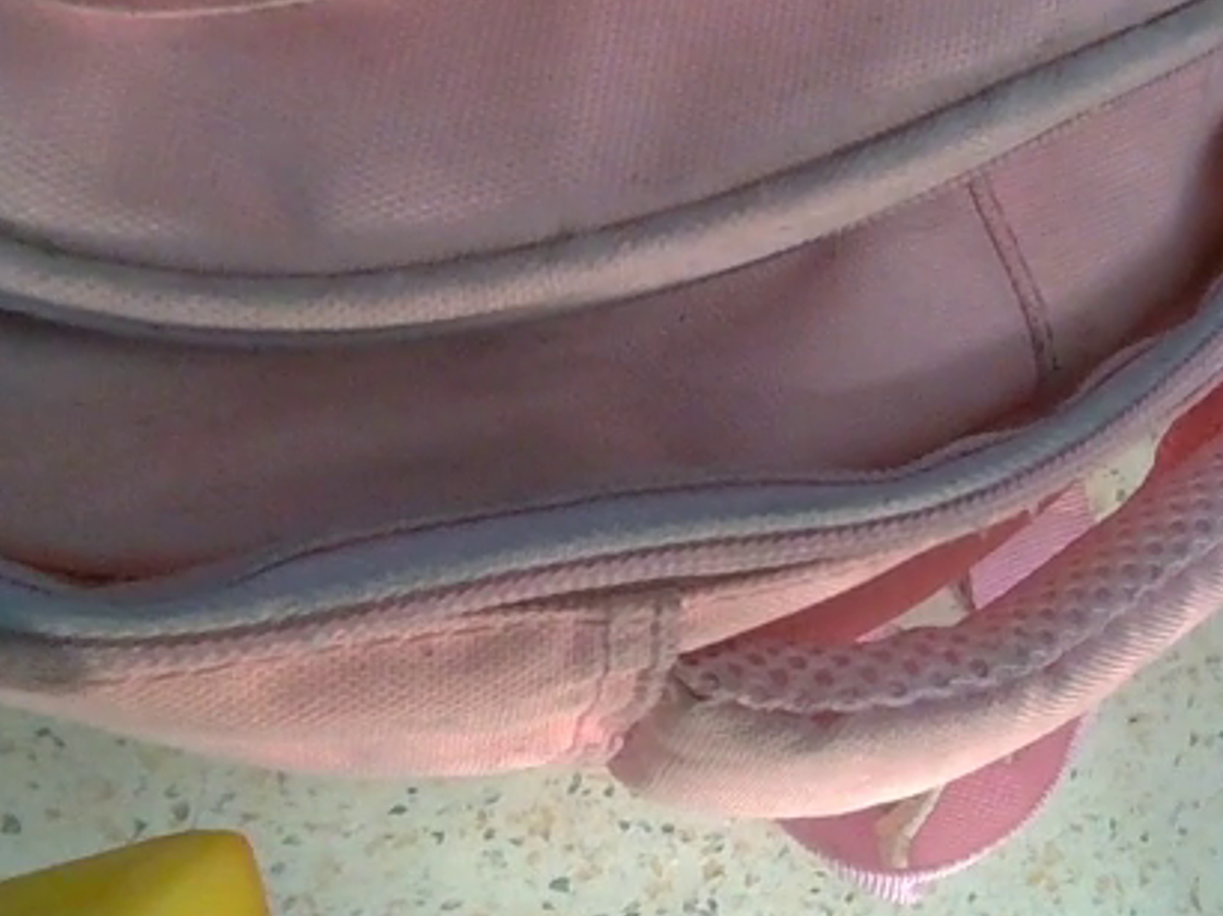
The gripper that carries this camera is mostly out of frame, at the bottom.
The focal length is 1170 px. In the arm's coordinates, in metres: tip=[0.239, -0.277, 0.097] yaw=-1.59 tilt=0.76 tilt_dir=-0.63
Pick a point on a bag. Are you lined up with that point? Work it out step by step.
Bag: at (442, 261)
Spot straight below the gripper: (473, 776)
Gap right in the picture ≈ -0.023 m
Gap up in the picture ≈ 0.055 m
Picture right, in the arm's axes = (cos(yaw), sin(yaw)) = (cos(-1.59), sin(-1.59)) = (-0.019, -1.000)
Picture up, in the arm's axes = (-sin(yaw), cos(yaw)) = (1.000, -0.019)
Move = gap right * picture right + gap up * picture up = -0.023 * (-0.019, -1.000) + 0.055 * (1.000, -0.019) = (0.055, 0.022) m
Target = tip + move = (0.239, -0.277) + (0.055, 0.022) = (0.294, -0.255) m
Distance to move = sqrt(0.055^2 + 0.022^2) = 0.059 m
Lined up (within 0.02 m)? 0.059 >= 0.02, so no
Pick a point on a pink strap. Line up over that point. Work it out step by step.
Pink strap: at (768, 729)
Spot straight below the gripper: (473, 776)
Gap right in the picture ≈ 0.015 m
Gap up in the picture ≈ 0.011 m
Picture right, in the arm's axes = (cos(yaw), sin(yaw)) = (cos(-1.59), sin(-1.59)) = (-0.019, -1.000)
Picture up, in the arm's axes = (-sin(yaw), cos(yaw)) = (1.000, -0.019)
Move = gap right * picture right + gap up * picture up = 0.015 * (-0.019, -1.000) + 0.011 * (1.000, -0.019) = (0.011, -0.015) m
Target = tip + move = (0.239, -0.277) + (0.011, -0.015) = (0.250, -0.292) m
Distance to move = sqrt(0.011^2 + (-0.015)^2) = 0.019 m
Lined up to begin with (within 0.02 m)? 0.019 < 0.02, so yes
